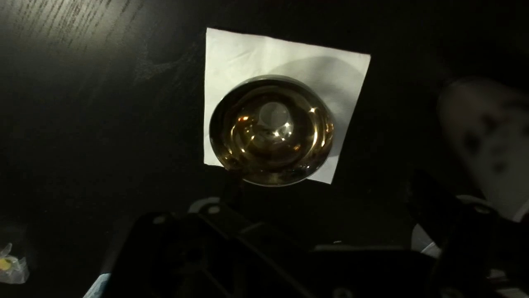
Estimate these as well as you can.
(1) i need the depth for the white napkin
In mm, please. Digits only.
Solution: 313
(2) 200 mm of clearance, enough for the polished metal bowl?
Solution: yes
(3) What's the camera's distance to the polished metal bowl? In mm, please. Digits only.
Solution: 333
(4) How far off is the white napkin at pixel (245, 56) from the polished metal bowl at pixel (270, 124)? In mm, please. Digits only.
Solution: 76
